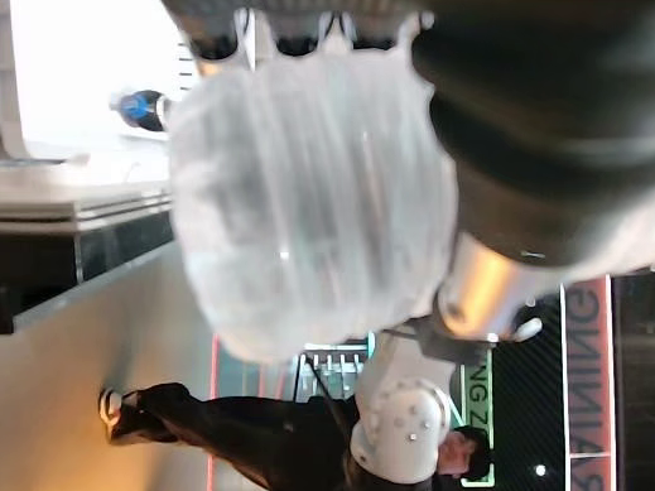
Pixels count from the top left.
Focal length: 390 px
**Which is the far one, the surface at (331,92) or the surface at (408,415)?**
The surface at (408,415)

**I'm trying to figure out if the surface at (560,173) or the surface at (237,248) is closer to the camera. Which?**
The surface at (560,173)

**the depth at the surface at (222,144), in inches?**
4.4 inches

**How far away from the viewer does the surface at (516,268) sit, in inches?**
3.4 inches

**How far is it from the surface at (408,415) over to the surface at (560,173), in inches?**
8.4 inches

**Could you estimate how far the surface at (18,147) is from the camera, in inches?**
9.7 inches

